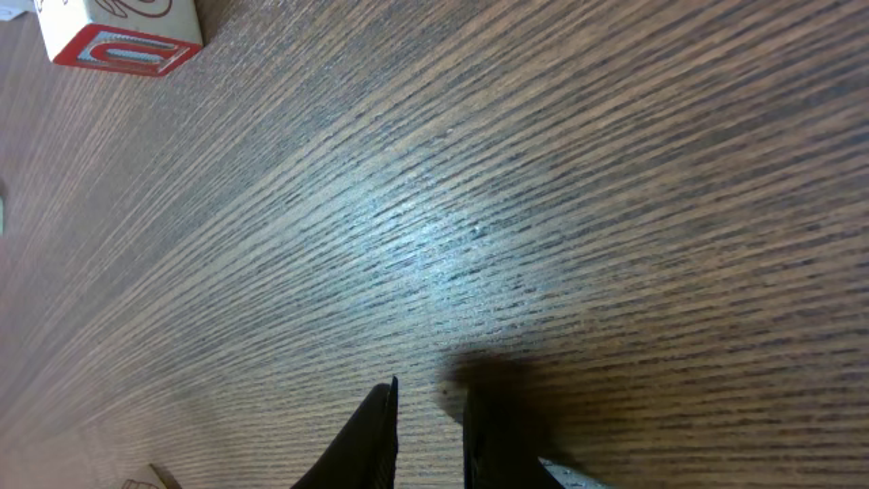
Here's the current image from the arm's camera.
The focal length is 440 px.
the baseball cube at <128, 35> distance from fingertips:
0.121 meters.
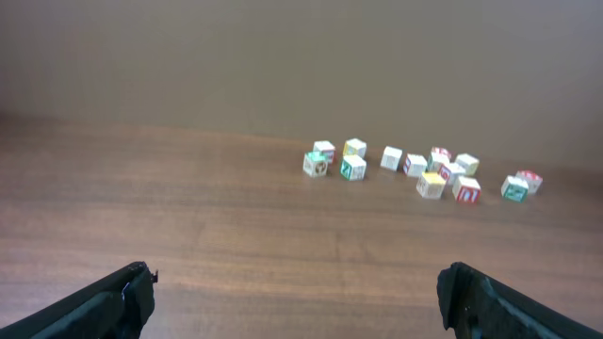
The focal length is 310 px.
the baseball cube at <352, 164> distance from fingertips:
0.414 meters.
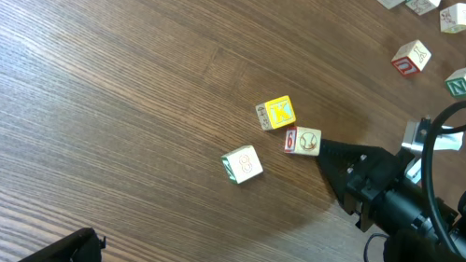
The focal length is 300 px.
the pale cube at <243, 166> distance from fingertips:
0.211 meters.
